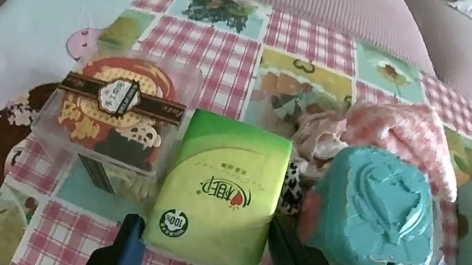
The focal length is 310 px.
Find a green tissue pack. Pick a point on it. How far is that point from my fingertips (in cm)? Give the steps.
Where the fingertips would meet: at (203, 223), depth ≈ 13.1 cm
Green tissue pack: at (215, 206), depth ≈ 11.5 cm
Forward = object depth - fingertip depth = 11.5 - 13.1 = -1.6 cm
Right of the fingertips ≈ 0.4 cm
Down from the fingertips ≈ -1.1 cm
Straight-line distance = √(forward² + right² + down²) = √((-1.6)² + 0.4² + (-1.1)²) = 2.0 cm
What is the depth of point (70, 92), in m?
0.198
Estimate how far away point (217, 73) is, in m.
0.302
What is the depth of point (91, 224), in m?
0.213
